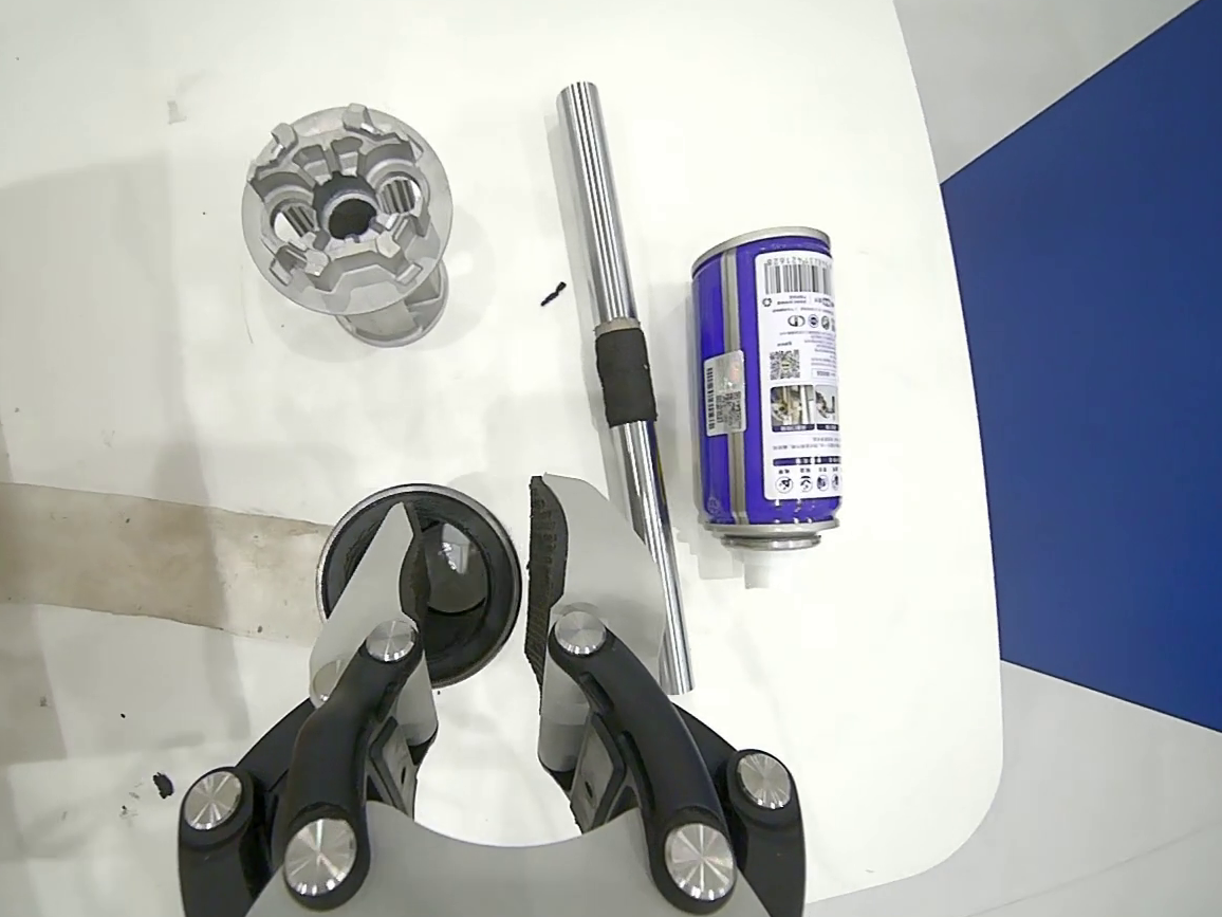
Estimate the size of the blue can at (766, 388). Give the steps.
Actual size ~ 9.8 cm
Edge pixels: (762, 231), (772, 550)
Apparent size = sqrt((772 - 762)**2 + (550 - 231)**2) = 319 px
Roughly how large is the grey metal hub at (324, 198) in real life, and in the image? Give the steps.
Actual size ~ 5.3 cm
Edge pixels: (254, 159), (442, 264)
Apparent size = sqrt((442 - 254)**2 + (264 - 159)**2) = 215 px
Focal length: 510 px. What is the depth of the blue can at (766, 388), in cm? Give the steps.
Depth = focal length * actual size / apparent size = 510 * 9.8 / 319 = 15.7 cm
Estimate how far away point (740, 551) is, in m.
0.174
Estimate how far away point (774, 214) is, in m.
0.189
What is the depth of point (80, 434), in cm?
19.0
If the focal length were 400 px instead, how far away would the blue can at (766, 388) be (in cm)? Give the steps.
Depth = focal length * actual size / apparent size = 400 * 9.8 / 319 = 12.3 cm
